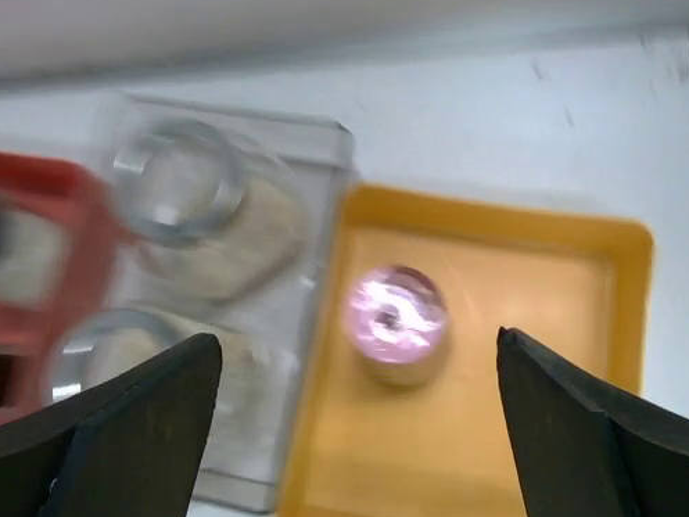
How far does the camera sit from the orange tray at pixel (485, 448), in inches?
About 13.1 inches.
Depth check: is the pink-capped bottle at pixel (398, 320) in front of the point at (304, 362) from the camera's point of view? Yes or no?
Yes.
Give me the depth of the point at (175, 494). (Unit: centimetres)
About 11.6 centimetres.
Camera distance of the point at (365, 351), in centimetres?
About 25.1 centimetres.
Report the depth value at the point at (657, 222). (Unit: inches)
About 14.0 inches.
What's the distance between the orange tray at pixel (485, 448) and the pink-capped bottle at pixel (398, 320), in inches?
About 5.4 inches.
